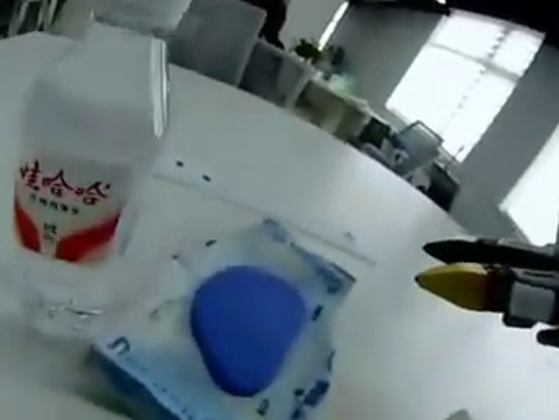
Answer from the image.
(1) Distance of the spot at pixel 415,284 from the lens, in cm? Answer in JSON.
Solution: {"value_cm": 40.2}
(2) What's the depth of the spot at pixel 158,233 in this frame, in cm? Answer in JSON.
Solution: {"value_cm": 25.3}
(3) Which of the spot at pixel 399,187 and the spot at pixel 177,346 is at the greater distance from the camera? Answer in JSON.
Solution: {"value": "spot at pixel 399,187"}
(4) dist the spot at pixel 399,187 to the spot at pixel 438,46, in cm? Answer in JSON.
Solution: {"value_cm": 418.2}
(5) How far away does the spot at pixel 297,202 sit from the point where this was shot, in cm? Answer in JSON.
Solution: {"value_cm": 40.9}
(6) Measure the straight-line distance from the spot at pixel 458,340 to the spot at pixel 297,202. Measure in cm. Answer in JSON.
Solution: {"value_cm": 25.3}
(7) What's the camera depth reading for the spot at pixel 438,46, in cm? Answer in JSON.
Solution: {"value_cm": 382.2}
